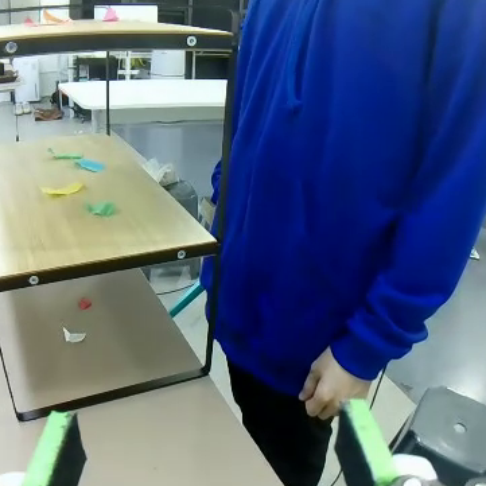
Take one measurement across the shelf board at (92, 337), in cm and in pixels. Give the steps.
True span ≈ 20.6 cm
Opposite edges: (4, 359), (169, 318)
Span in the image = sqrt((169 - 4)^2 + (359 - 318)^2) = 170 px
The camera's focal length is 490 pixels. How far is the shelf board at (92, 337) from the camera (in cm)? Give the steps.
Distance = focal length * true span / span in the image = 490 * 20.6 / 170 = 59.4 cm
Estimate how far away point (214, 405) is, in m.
0.48
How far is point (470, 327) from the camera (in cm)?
204.2
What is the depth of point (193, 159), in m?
3.32
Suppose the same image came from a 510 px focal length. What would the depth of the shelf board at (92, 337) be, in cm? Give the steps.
Distance = focal length * true span / span in the image = 510 * 20.6 / 170 = 61.8 cm
